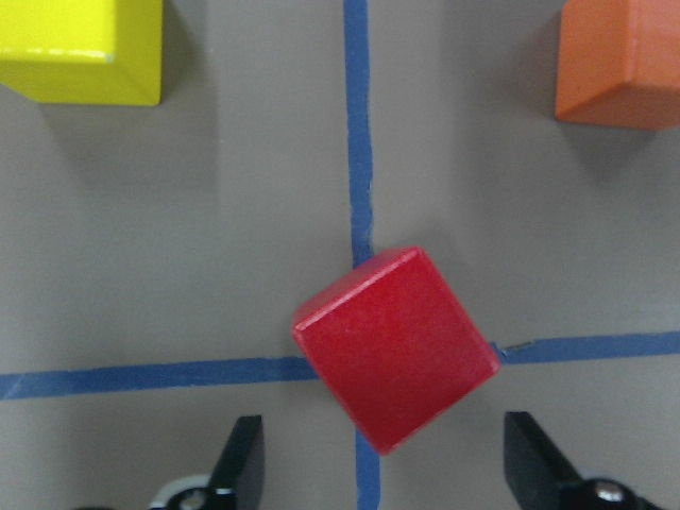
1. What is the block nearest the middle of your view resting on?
It is resting on the surface over the place where the tape lines cross.
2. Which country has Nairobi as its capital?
Kenya
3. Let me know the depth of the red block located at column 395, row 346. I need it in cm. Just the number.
15.3
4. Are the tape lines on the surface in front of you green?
No, the tape lines on the surface are blue.
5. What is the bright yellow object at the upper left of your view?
A yellow block
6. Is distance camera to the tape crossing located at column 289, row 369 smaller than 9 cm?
No.
